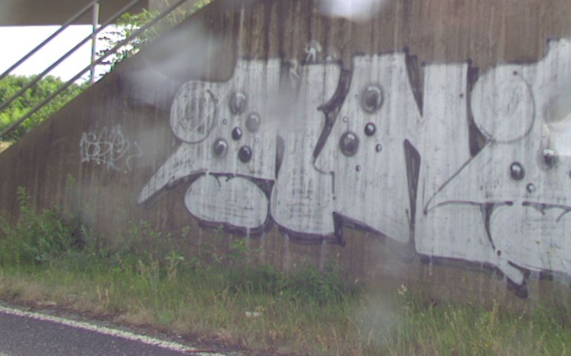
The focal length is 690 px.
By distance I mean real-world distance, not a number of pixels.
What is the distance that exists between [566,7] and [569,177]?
4.47ft

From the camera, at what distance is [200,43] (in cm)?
804

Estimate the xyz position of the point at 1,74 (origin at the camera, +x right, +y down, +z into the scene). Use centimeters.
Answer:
(-398, -143, 996)

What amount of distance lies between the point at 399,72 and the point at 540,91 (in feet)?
4.50

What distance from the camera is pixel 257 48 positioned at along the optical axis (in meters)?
7.58

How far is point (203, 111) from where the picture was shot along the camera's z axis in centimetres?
804

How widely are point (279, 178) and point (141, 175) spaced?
2030 mm

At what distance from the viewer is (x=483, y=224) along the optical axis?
234 inches

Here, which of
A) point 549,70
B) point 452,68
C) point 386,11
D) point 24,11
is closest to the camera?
point 549,70

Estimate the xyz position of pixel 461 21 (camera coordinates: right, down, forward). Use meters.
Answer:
(1.60, -1.38, 6.13)

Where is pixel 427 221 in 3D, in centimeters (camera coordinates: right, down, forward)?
(131, 39, 633)

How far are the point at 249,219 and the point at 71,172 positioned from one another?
2790mm

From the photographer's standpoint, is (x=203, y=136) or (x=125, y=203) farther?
(x=125, y=203)

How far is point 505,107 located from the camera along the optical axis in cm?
583

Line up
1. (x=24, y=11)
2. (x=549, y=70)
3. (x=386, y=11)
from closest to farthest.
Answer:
(x=549, y=70) → (x=386, y=11) → (x=24, y=11)

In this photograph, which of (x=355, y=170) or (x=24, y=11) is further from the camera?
(x=24, y=11)

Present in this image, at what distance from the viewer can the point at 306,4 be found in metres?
7.21

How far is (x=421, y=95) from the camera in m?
6.40

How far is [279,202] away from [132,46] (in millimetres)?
3737

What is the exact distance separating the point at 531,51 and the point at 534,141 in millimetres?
744

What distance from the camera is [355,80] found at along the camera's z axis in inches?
269

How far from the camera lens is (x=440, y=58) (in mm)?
6224

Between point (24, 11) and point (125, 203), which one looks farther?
point (24, 11)
